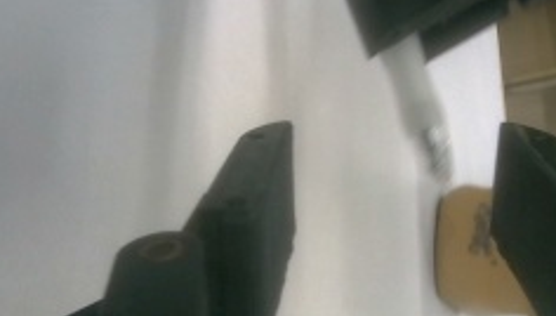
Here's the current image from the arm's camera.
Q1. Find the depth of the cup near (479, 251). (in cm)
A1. Somewhere near 28.9 centimeters.

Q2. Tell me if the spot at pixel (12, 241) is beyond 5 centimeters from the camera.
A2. Yes.

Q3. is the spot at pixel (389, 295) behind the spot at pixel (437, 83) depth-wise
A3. No.

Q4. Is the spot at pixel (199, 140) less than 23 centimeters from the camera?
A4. Yes.

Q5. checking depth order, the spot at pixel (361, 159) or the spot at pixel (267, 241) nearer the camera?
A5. The spot at pixel (267, 241) is nearer the lens.

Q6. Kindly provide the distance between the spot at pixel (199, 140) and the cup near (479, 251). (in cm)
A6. 19.3 centimeters or so.

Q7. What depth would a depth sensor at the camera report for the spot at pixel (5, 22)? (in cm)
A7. Roughly 13.2 centimeters.

